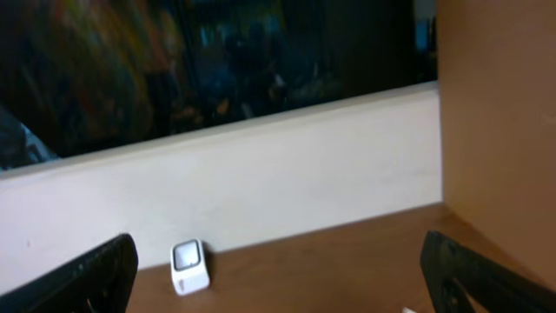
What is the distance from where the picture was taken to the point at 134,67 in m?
0.819

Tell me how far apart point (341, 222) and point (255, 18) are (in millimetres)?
667

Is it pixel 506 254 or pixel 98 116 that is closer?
pixel 506 254

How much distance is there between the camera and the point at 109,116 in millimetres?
851

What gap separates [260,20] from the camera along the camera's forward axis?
0.817 meters

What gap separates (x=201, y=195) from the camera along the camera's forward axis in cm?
80.4

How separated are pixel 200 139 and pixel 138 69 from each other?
0.978ft

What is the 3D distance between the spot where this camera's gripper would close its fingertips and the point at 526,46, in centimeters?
66.0

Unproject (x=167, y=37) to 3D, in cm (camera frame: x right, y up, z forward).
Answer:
(-31.1, 33.8, 80.6)

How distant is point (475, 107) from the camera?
0.662m

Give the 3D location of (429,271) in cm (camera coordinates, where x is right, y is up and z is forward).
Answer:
(5.0, -3.8, 9.1)

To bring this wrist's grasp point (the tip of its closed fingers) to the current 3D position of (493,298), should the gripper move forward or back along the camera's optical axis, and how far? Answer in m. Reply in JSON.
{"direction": "back", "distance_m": 0.028}

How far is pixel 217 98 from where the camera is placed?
86.7 centimetres

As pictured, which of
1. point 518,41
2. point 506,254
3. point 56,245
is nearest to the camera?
point 518,41

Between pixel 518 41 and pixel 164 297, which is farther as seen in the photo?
pixel 164 297

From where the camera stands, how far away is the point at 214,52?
0.830 meters

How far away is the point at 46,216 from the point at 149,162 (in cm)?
33.6

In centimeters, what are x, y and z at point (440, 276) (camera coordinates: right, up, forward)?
(5.0, -3.7, 8.5)

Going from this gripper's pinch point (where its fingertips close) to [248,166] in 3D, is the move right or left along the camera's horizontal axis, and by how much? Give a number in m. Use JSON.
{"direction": "left", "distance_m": 0.076}

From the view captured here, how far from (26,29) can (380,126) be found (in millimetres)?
1008

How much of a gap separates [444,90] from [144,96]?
854 millimetres

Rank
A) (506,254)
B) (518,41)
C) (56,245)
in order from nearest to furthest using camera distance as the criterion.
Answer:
(518,41) < (506,254) < (56,245)

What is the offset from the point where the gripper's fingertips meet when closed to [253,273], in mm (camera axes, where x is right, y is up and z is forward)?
(-61, -292, 685)

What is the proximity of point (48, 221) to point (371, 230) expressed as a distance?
0.929 m

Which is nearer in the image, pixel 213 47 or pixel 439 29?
pixel 439 29

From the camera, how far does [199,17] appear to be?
799mm

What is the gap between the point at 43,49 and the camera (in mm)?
781
